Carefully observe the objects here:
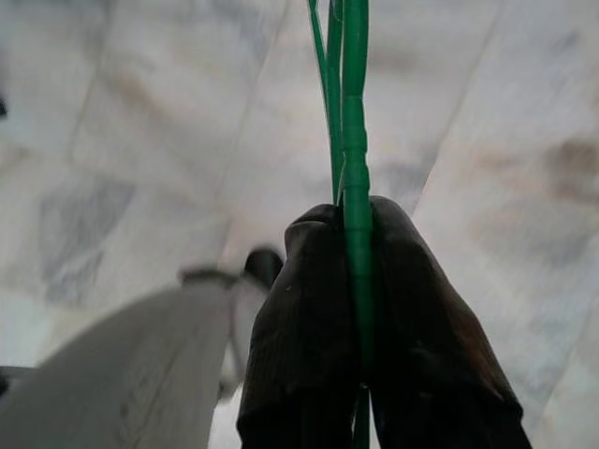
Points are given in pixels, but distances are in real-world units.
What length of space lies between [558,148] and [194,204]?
1.955 feet

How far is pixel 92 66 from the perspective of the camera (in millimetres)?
639

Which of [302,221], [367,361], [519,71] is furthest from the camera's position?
[519,71]

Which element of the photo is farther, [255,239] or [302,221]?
[255,239]

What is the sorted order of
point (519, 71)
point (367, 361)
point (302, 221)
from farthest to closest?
point (519, 71) → point (302, 221) → point (367, 361)

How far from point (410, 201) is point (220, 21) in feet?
1.405

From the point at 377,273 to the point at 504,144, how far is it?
0.635 meters

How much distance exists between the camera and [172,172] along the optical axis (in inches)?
25.15

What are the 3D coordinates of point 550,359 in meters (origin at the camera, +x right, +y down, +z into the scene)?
(0.413, 0.230, 0.629)

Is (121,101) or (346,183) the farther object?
(121,101)

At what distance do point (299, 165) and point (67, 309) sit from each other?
477 mm

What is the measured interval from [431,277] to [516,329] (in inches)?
26.70

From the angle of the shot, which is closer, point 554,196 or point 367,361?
point 367,361

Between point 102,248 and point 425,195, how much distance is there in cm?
55.3

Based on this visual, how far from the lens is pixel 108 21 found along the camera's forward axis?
0.634 meters

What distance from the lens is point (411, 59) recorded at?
0.606 meters

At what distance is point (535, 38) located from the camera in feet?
1.951

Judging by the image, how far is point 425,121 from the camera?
611mm

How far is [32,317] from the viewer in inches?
26.46

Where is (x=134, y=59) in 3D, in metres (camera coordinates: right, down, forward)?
(-0.278, -0.269, 0.634)

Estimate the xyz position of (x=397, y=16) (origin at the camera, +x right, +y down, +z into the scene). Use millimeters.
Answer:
(153, -324, 602)

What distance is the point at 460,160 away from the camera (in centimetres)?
61.3

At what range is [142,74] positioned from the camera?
2.079ft
